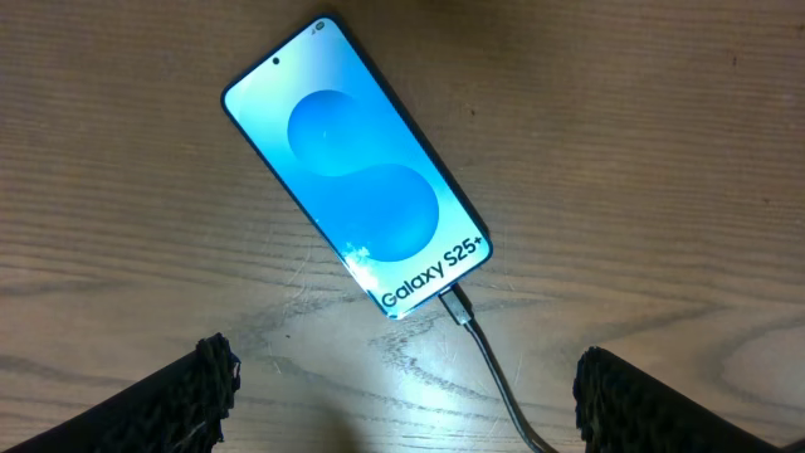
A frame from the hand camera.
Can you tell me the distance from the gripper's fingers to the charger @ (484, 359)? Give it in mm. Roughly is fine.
176 millimetres

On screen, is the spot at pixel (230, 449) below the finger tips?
yes

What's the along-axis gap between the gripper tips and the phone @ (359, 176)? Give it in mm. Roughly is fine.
139 millimetres

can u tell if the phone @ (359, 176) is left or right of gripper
left

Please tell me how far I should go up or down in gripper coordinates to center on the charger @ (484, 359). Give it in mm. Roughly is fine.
down: 115 millimetres

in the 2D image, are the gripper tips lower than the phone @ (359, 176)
yes

